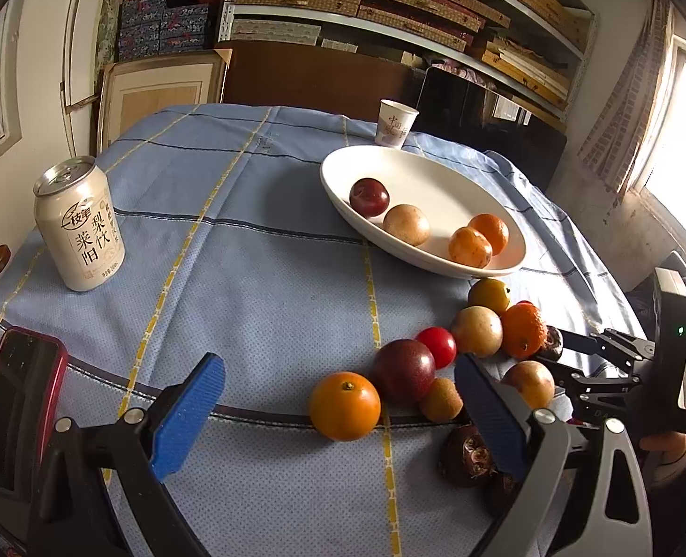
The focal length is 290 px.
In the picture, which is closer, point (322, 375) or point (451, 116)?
point (322, 375)

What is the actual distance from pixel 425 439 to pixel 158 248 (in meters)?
0.250

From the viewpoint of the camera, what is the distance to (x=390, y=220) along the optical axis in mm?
256

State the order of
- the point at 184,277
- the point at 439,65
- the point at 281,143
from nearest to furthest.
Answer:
the point at 184,277
the point at 281,143
the point at 439,65

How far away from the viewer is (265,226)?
10.11 inches

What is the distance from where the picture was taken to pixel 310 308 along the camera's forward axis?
207mm

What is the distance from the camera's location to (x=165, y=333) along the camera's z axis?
162 mm

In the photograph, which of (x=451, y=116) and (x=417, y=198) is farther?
(x=451, y=116)

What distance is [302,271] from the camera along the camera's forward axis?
23.0 cm

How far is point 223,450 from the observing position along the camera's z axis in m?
0.125

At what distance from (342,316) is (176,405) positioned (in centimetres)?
14.7

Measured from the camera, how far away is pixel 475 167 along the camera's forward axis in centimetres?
56.9

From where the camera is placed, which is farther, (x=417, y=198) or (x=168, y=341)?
(x=417, y=198)

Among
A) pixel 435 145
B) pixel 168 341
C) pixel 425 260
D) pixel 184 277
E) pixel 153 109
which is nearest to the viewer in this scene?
pixel 168 341

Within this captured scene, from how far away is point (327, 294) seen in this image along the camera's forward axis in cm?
21.9

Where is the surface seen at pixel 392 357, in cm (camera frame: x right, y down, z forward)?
(2.8, 4.4, 15.4)

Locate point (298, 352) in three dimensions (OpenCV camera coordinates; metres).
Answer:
(-0.029, 0.048, 0.181)

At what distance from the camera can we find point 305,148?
0.405 m

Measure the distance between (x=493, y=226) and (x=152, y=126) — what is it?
53.9cm

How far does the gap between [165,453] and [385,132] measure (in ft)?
1.760

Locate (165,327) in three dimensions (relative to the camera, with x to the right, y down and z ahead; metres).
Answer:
(-0.119, 0.033, 0.166)

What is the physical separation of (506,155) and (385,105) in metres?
1.192

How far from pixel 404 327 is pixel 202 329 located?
0.479 ft
